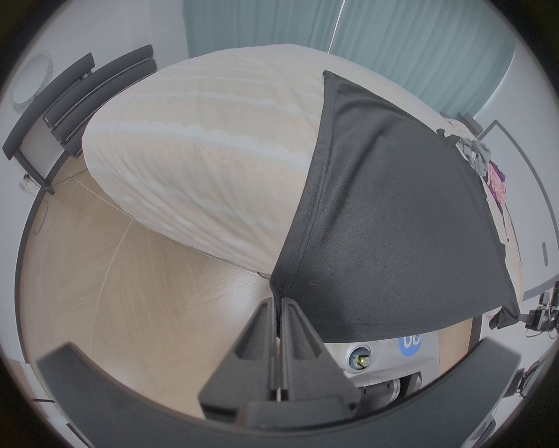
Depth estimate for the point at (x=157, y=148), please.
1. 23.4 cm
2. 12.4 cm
2. 12.4 cm
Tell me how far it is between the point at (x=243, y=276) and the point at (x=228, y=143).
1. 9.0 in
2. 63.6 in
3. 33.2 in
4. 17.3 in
4. 17.3 in
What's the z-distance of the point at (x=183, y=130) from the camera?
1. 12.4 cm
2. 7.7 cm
1. 12.4 cm
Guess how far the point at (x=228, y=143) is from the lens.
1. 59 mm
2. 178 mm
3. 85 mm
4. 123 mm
4. 123 mm
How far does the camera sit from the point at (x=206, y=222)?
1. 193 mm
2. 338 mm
1. 193 mm
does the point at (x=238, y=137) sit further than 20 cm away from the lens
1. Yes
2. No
2. No
